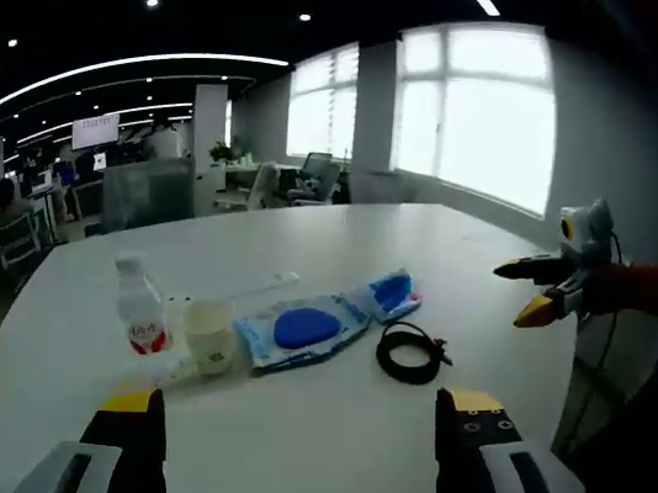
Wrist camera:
<question>between pixel column 102, row 307 and pixel column 534, row 313 which is further from camera
Answer in a sentence.</question>
<answer>From the camera's viewpoint, the farther of pixel column 102, row 307 and pixel column 534, row 313 is pixel column 102, row 307.</answer>
<question>For this image, determine the depth of pixel column 217, row 374. Measure in inches. Answer in a sentence.</question>
<answer>The photo places pixel column 217, row 374 at a depth of 12 inches.</answer>
<question>I need to know which is nearer the camera, pixel column 328, row 160 or pixel column 302, row 436. Answer in a sentence.</question>
<answer>Of pixel column 328, row 160 and pixel column 302, row 436, the one in front from the camera's view is pixel column 302, row 436.</answer>
